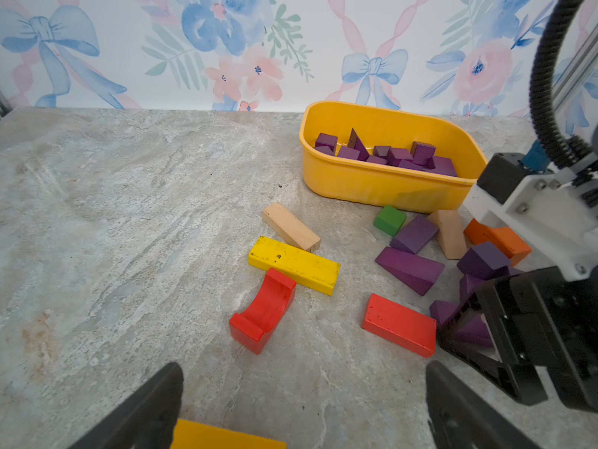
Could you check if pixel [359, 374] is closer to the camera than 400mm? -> yes
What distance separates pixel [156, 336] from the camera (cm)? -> 21.0
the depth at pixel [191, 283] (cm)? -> 24.3
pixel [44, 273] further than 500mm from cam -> no
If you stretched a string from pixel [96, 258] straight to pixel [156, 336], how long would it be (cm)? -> 10.9
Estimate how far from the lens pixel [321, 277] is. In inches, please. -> 9.5
